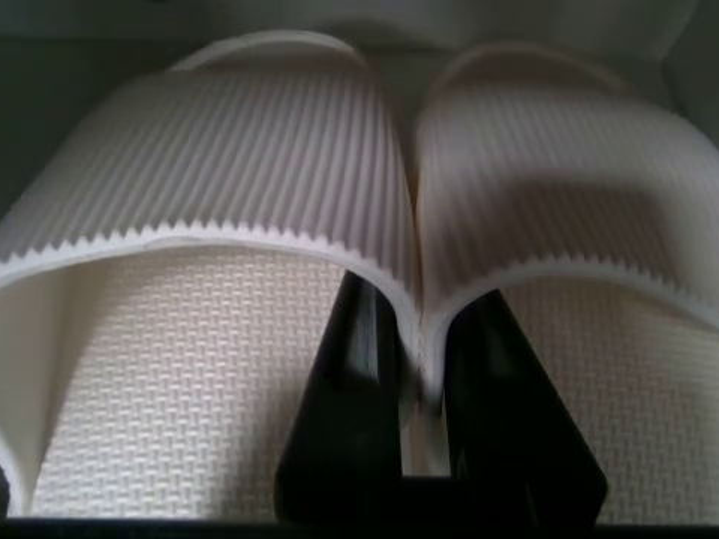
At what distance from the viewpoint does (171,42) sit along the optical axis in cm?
24.5

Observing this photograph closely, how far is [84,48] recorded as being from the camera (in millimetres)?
247

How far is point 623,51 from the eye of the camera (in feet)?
0.76

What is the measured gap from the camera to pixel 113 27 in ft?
0.80

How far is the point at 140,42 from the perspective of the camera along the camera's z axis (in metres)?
0.25
